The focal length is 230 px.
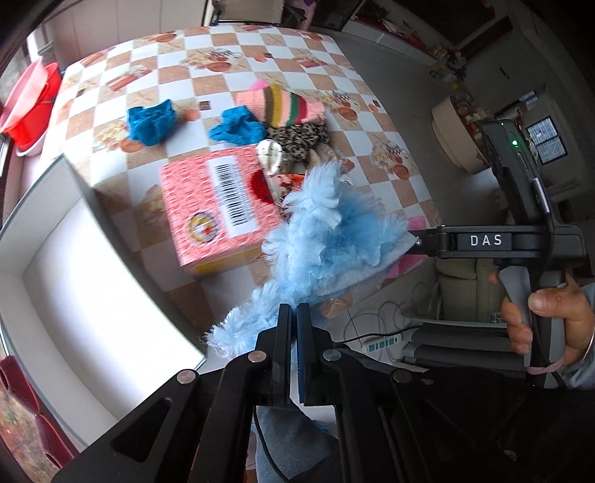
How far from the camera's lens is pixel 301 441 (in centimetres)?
27.3

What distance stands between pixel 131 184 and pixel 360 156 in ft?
1.324

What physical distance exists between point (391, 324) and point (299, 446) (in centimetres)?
89.5

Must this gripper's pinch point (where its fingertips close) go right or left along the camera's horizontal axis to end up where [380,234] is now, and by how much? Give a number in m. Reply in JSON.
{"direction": "right", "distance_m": 0.049}

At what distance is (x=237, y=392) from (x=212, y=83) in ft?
1.549

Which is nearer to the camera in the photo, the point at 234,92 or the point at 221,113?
the point at 221,113

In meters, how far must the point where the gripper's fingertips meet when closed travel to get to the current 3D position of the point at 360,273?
0.046

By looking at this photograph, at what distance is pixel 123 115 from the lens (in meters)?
0.257

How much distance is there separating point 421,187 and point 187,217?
1.682ft

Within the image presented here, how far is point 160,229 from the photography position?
0.865ft

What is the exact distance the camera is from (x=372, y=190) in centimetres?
40.0

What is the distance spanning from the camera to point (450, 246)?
11.4 cm

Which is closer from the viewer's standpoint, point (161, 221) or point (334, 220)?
point (334, 220)

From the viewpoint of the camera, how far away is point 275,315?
11.8 cm

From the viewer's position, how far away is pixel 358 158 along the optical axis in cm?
40.5

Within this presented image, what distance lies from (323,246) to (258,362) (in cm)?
6.3

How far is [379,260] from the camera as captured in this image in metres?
0.115

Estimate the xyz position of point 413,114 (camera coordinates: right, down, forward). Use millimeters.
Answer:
(1048, -1199, 1499)

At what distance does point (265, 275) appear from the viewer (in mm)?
303

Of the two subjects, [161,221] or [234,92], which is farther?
[234,92]

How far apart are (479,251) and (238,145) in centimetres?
31.5

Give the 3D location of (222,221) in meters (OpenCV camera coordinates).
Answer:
(-0.046, -0.022, 0.146)

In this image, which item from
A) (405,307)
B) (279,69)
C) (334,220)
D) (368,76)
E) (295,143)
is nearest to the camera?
(334,220)

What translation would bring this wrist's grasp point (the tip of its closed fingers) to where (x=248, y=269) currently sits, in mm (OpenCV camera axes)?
(-57, -14, 165)

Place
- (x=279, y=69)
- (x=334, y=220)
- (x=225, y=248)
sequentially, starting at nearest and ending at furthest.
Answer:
1. (x=334, y=220)
2. (x=225, y=248)
3. (x=279, y=69)

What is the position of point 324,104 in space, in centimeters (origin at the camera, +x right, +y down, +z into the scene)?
(6.9, -31.5, 40.6)

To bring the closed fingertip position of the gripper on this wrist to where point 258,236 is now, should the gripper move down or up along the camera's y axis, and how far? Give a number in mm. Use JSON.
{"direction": "up", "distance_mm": 47}
